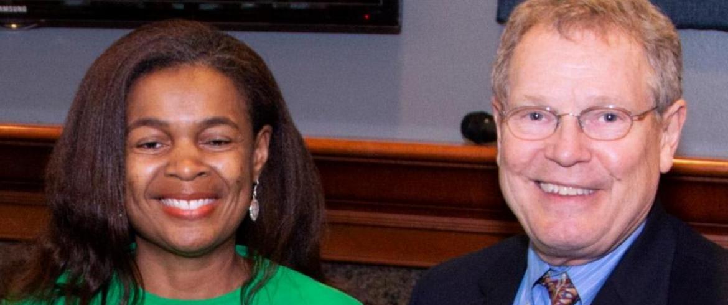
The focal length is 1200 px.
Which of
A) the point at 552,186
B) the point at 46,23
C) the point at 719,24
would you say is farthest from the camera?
the point at 46,23

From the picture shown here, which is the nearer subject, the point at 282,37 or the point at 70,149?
the point at 70,149

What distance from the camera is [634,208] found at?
6.54ft

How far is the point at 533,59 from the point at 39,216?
182 centimetres

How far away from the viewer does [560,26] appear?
2002 millimetres

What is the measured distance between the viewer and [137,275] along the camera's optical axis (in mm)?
2346

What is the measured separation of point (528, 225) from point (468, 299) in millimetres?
313

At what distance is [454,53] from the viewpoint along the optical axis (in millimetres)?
3025

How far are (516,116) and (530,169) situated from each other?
94mm

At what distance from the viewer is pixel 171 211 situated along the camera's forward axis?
7.24 feet

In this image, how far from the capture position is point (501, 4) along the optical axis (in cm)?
291

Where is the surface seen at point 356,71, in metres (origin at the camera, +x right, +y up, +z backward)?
(-0.02, 0.21, -3.12)

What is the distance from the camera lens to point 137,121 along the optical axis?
2207 mm

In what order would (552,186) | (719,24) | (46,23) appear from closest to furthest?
(552,186) → (719,24) → (46,23)

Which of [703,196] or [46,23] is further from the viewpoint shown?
[46,23]

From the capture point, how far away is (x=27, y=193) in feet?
11.0

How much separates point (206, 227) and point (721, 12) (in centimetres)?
134

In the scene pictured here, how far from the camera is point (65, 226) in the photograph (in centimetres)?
239

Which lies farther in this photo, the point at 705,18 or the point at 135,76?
the point at 705,18

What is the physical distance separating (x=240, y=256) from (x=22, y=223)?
115 cm

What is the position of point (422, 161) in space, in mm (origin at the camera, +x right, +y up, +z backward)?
(144, -22, -2967)

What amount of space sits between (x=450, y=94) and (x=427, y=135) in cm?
12

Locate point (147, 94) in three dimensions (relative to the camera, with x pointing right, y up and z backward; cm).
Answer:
(-40, 11, -221)
